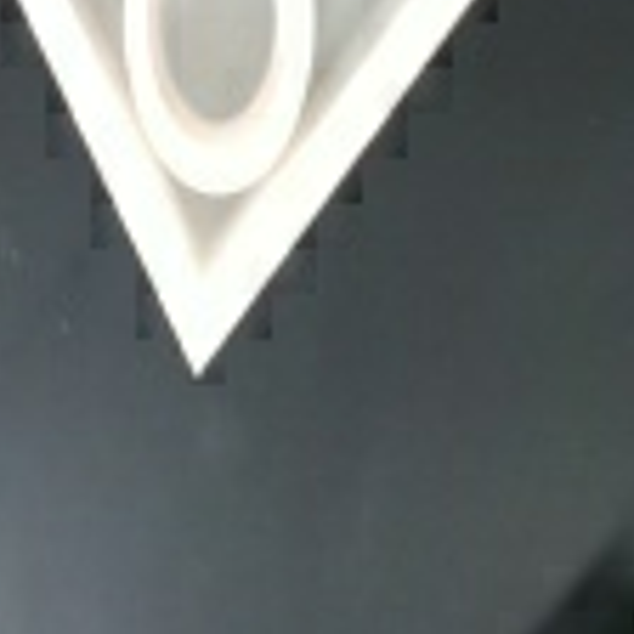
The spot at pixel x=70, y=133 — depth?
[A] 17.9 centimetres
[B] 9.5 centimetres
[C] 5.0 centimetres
[A]
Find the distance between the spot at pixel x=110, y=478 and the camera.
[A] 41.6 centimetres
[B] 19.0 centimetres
[B]
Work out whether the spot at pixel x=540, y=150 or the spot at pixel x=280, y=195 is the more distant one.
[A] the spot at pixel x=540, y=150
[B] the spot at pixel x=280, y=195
[A]
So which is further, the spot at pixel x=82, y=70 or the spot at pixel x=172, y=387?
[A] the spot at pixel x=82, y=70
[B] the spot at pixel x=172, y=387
[B]
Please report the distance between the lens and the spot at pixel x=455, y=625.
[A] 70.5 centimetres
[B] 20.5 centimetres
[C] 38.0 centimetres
[B]
